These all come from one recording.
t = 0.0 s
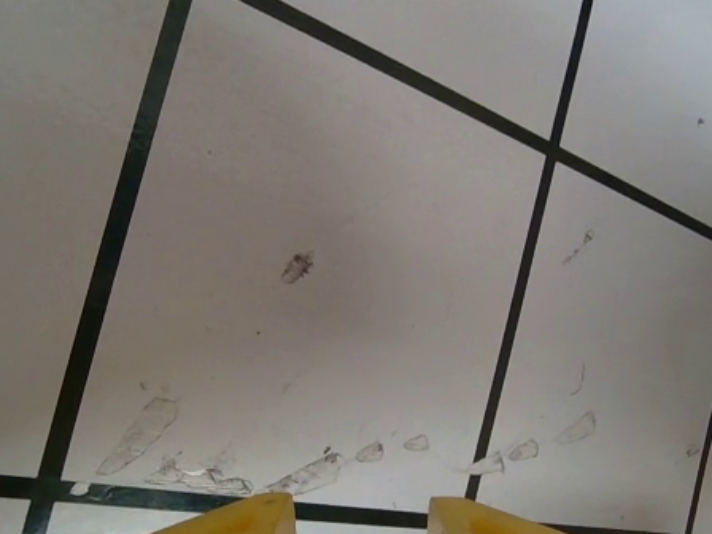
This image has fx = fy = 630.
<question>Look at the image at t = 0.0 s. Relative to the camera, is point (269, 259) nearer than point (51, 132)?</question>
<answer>No.</answer>
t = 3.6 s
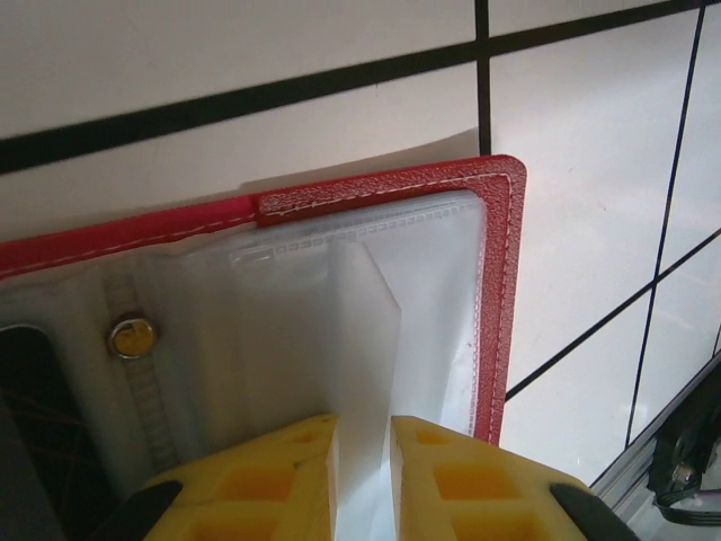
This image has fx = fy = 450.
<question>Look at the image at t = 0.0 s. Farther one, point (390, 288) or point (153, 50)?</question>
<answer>Point (390, 288) is deeper.</answer>
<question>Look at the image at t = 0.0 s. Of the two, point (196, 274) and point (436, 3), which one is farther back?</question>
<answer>Probably point (436, 3).</answer>
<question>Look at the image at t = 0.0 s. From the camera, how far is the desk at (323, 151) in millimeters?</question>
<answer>Close to 135 millimeters.</answer>
